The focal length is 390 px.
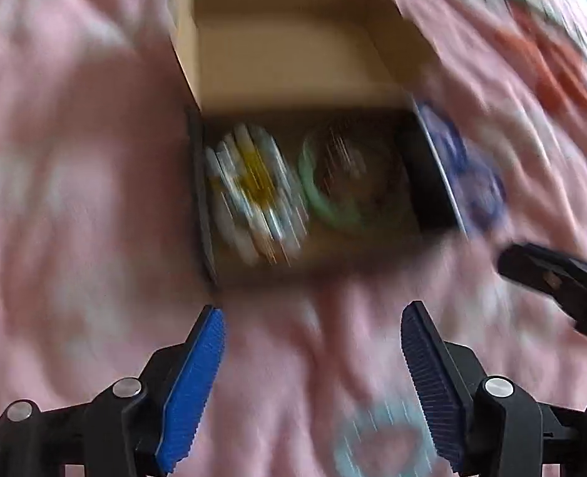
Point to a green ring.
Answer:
(350, 182)

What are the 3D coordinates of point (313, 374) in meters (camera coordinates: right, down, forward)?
(0.011, 0.079, 0.213)

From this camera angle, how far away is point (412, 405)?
0.218m

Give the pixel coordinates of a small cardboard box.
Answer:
(201, 192)

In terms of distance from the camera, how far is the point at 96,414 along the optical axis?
0.224 ft

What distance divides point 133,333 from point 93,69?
0.631ft

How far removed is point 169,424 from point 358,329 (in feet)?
0.544

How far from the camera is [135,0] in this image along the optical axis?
0.871 ft

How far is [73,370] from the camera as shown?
0.179 metres

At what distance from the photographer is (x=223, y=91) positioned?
8.80 inches

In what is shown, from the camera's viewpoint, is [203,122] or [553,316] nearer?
[203,122]

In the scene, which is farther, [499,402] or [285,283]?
[285,283]

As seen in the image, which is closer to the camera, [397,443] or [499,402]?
[499,402]

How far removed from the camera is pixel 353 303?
0.751ft

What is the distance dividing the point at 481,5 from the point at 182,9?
323 millimetres

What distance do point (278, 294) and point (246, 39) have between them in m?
0.184

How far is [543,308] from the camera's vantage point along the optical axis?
0.247m

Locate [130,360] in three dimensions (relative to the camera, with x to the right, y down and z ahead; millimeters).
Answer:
(-89, 67, 190)

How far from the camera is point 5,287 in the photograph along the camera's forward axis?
187 millimetres
